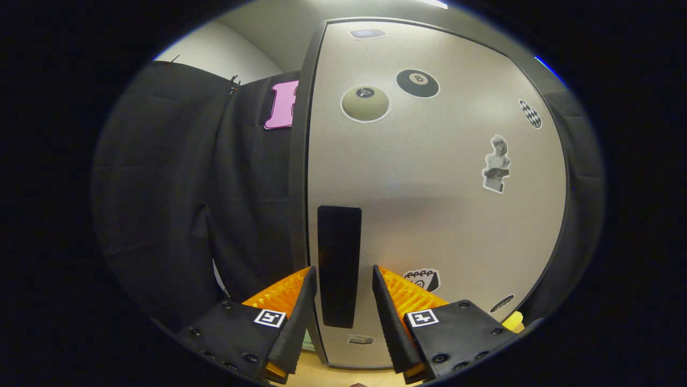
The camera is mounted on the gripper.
Please give distance of the spot at pixel (435, 113) from the dark handle near (338, 266). 6.9 inches
How distant is the spot at pixel (462, 201) from the spot at pixel (372, 253)? 3.8 inches
Distance of the spot at pixel (462, 281) from the lens? 5.1 inches
Say how far the spot at pixel (313, 76) is from the spot at pixel (462, 281). 11.4 inches
Report the depth value at the spot at pixel (445, 145). 4.8 inches
Would you say the dark handle near (338, 266) sits under 8 inches away from the camera? Yes
Distance between the spot at pixel (302, 138) and the spot at pixel (445, 145) please 4.9 inches
